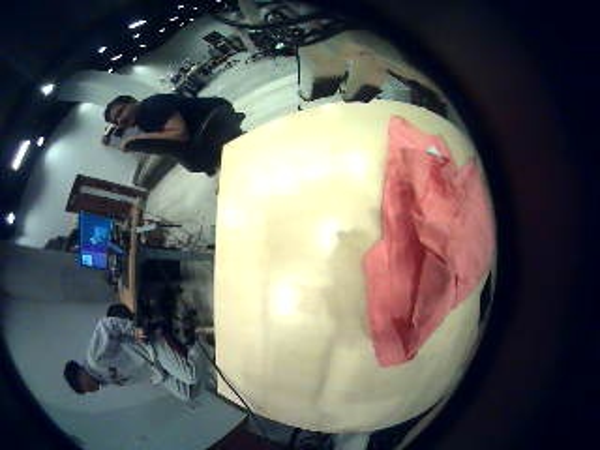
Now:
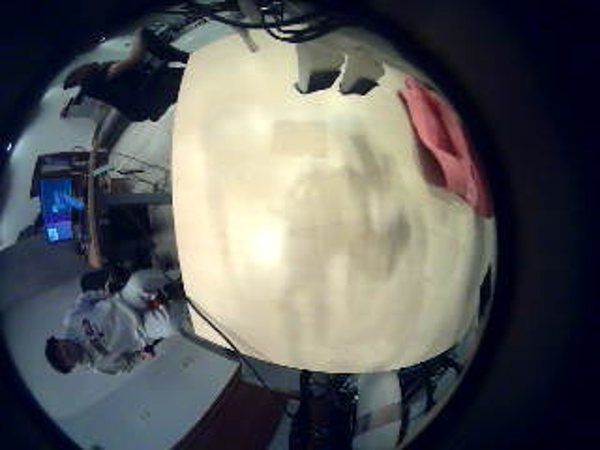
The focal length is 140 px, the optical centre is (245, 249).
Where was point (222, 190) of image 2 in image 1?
[250, 316]
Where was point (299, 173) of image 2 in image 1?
[300, 322]
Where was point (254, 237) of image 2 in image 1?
[268, 350]
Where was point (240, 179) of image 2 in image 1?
[263, 314]
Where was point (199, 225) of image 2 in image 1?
[232, 331]
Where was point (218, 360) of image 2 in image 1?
[226, 408]
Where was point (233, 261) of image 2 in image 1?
[253, 359]
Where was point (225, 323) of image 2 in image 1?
[243, 391]
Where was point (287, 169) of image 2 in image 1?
[293, 318]
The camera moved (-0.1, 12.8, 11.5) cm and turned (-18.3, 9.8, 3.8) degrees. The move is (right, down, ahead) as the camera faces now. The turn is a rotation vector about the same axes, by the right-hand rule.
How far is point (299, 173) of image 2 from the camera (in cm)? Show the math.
Same point in image 1: (300, 322)
Lens distortion: too large to triangulate
Depth by eye ≈ 13.8 cm
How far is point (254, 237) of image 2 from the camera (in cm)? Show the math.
Same point in image 1: (268, 350)
Lens distortion: too large to triangulate
Depth by eye ≈ 17.9 cm
